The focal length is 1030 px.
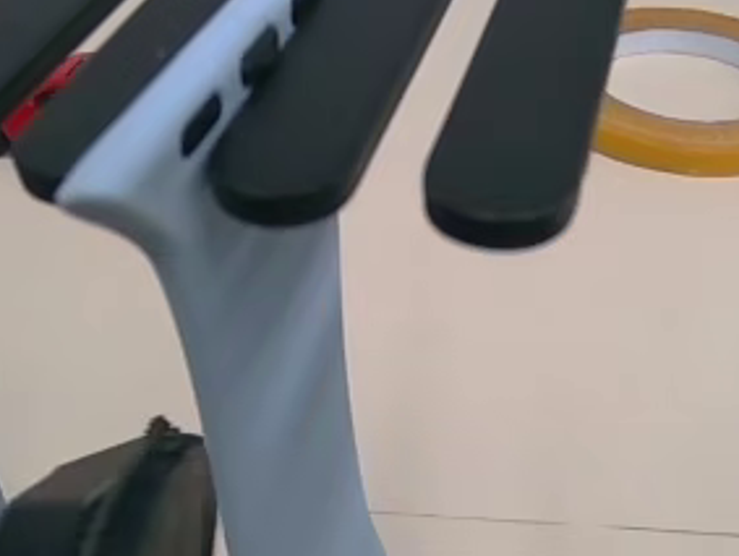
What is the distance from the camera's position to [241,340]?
7.5 cm

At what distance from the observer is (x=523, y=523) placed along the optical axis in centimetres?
24.2

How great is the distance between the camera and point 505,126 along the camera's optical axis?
0.06 m

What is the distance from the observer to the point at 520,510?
0.807ft

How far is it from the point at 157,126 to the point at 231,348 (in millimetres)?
18

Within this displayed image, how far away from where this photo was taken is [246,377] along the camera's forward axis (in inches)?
3.04

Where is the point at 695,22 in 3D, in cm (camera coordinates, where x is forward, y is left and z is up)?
(43.5, -13.5, 10.6)

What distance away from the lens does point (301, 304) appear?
84 millimetres

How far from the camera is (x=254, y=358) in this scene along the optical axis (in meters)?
0.08

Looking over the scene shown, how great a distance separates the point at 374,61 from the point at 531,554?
0.620 ft

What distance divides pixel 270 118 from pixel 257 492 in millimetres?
35

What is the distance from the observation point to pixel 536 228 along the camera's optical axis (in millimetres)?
54

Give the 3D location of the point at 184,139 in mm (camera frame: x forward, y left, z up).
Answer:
(64, 11, 8)

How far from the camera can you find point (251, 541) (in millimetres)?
88

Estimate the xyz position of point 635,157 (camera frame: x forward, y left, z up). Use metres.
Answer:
(0.365, -0.093, 0.042)

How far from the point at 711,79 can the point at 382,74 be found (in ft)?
1.25
